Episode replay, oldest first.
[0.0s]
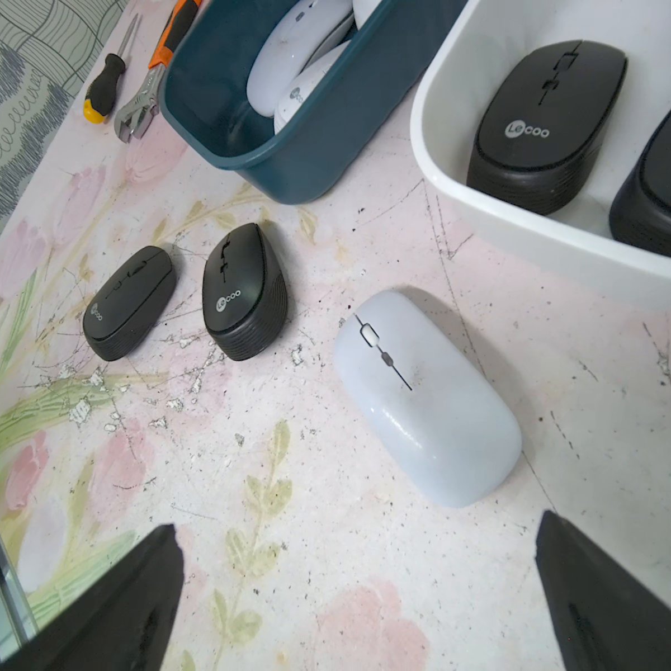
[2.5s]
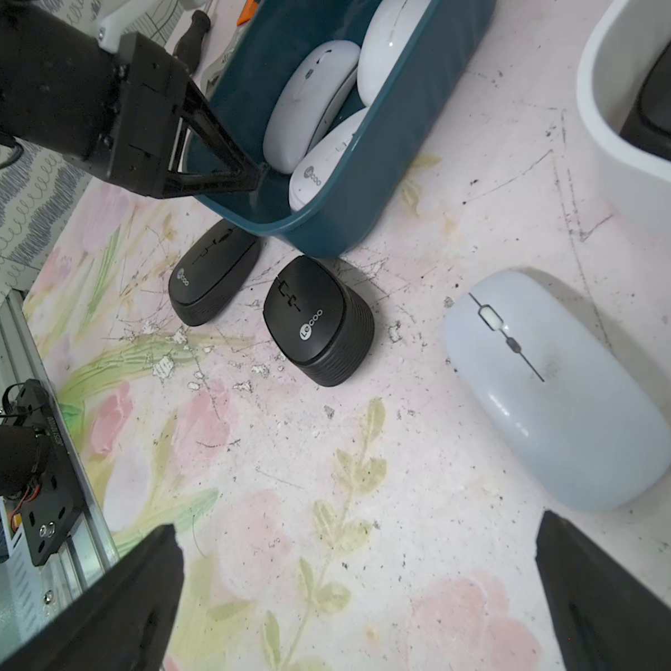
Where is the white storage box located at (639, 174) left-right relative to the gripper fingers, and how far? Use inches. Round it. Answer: 4 inches right
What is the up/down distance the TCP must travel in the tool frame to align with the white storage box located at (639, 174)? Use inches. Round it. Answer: 3 inches up
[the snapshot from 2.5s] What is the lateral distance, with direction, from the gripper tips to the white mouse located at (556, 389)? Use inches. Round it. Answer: 3 inches right
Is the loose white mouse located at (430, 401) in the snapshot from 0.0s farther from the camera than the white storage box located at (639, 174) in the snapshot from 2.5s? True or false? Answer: true
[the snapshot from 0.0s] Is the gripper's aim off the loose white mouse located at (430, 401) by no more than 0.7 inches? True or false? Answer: false
